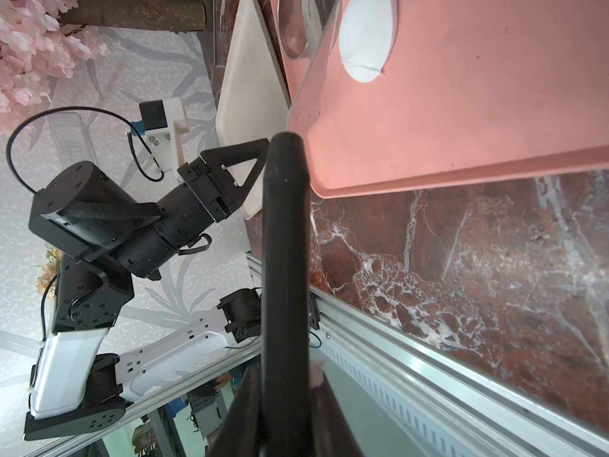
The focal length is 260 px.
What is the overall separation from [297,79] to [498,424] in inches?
15.47

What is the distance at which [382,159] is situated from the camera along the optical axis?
0.858ft

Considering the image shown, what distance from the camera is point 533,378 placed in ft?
0.669

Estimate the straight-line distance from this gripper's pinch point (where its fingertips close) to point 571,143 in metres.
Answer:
0.188

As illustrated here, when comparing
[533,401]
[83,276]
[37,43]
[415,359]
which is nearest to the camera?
[533,401]

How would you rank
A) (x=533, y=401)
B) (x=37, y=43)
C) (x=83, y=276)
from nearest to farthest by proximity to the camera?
(x=533, y=401) → (x=83, y=276) → (x=37, y=43)

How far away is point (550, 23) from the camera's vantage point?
5.79 inches

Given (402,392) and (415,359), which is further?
(402,392)

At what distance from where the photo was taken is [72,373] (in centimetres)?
28.9

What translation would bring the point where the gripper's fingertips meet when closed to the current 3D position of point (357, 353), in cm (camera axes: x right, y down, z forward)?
(8.5, 12.4, 30.1)

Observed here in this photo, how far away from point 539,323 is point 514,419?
9.0 cm

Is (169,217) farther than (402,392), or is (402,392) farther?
(402,392)

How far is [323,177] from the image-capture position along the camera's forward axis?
1.154ft

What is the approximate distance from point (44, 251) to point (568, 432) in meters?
0.903

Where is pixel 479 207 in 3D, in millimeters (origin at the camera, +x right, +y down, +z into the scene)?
(129, -14, 203)

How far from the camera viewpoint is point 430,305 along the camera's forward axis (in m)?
0.263

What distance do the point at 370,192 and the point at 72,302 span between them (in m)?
0.326

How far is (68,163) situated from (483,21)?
801 mm

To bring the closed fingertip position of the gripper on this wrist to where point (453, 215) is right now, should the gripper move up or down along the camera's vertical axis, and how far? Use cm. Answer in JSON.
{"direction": "up", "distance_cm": 6.1}

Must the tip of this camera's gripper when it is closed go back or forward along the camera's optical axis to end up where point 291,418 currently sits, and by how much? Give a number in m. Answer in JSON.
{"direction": "back", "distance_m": 0.031}

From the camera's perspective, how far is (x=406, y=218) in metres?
0.260

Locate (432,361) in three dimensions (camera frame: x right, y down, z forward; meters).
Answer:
(0.132, 0.129, 0.279)

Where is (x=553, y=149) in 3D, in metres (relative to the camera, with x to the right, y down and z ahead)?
(0.140, -0.042, 0.159)

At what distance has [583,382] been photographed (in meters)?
0.180

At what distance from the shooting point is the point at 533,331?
0.195 metres

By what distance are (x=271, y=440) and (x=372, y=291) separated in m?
0.287
